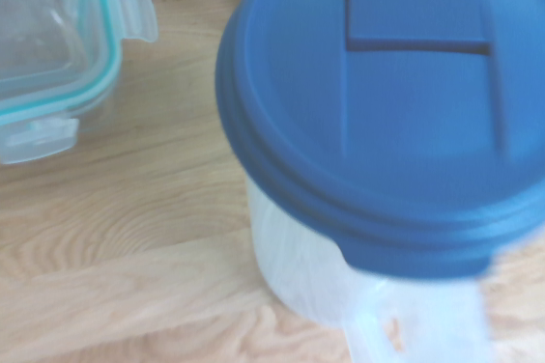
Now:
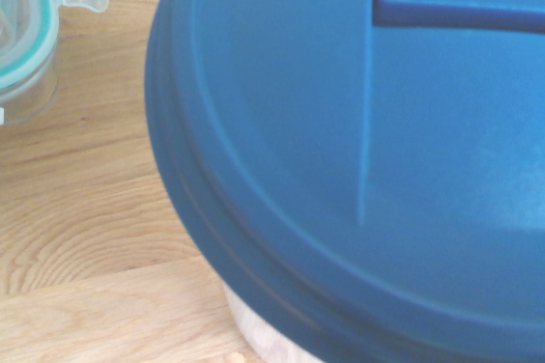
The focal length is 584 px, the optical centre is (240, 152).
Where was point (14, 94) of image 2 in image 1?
[89, 107]
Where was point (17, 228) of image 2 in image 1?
[88, 214]
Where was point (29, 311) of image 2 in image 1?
[101, 277]
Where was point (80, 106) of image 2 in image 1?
[133, 117]
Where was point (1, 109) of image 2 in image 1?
[77, 120]
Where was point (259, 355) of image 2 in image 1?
[284, 306]
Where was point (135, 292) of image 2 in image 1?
[183, 261]
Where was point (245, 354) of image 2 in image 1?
[273, 306]
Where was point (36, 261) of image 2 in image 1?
[104, 239]
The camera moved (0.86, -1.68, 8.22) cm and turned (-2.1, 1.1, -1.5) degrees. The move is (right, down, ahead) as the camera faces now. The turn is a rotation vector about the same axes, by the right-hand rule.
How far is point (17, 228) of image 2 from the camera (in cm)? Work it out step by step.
In image 1: (88, 214)
Lens distortion: small
With the camera's turn undone = (88, 214) rotated by (2.1, -1.1, 1.5) degrees = (75, 189)
Disparity in x = 75 - 17 = 58 px
Pixels from centre = 75 - 240 = -165 px
Depth = (focal length * move right - pixels from centre * move ahead) / disparity = (584 * 0.86 - (-165) * 8.22) / 58 = (502.24 - (-1356.3)) / 58 = 1858.54 / 58 = 32.0 cm
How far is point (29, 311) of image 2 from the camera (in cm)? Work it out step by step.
In image 1: (101, 277)
Lens distortion: small
With the camera's turn undone = (101, 277) rotated by (2.1, -1.1, 1.5) degrees = (87, 252)
Disparity in y = 252 - 311 = -59 px
Pixels from centre = 252 - 152 = 100 px
Depth = (focal length * move down - pixels from centre * move ahead) / disparity = (584 * (-1.68) - 100 * 8.22) / (-59) = (-981.12 - 822) / (-59) = -1803.12 / (-59) = 30.6 cm
